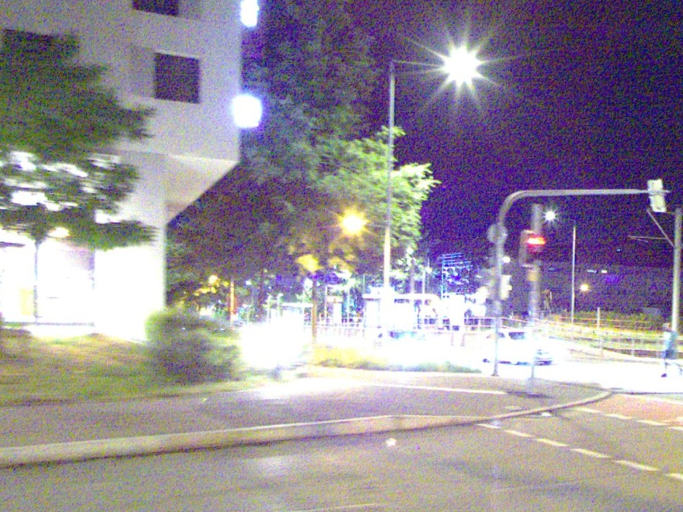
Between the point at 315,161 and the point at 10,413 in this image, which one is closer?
the point at 10,413

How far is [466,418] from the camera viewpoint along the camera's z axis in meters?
9.58

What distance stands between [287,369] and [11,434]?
20.2 feet

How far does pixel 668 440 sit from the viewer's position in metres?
7.97

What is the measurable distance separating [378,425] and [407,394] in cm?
236

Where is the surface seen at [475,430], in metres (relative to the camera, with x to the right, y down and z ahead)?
(1.65, 2.05, 8.55)

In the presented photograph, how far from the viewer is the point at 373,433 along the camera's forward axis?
328 inches

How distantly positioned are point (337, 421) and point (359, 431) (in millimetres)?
289

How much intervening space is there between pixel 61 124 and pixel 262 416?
25.4ft

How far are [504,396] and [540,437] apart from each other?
3.71m

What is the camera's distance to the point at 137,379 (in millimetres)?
10854

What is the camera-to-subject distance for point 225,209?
3407 cm

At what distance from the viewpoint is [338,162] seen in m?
30.8

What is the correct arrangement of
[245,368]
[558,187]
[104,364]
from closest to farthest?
[245,368] → [104,364] → [558,187]

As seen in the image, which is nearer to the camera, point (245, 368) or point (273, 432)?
point (273, 432)

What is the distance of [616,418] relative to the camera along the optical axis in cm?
961

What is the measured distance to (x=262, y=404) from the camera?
901 cm

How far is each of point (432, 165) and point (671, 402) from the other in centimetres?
2126

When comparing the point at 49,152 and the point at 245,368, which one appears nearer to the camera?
the point at 245,368

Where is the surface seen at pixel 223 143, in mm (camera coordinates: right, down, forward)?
(-3271, -3044, 21320)

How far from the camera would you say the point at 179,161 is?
2285 cm

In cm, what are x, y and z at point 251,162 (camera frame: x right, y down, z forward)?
(-341, -345, 2896)

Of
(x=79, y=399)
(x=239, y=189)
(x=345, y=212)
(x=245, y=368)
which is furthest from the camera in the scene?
(x=239, y=189)
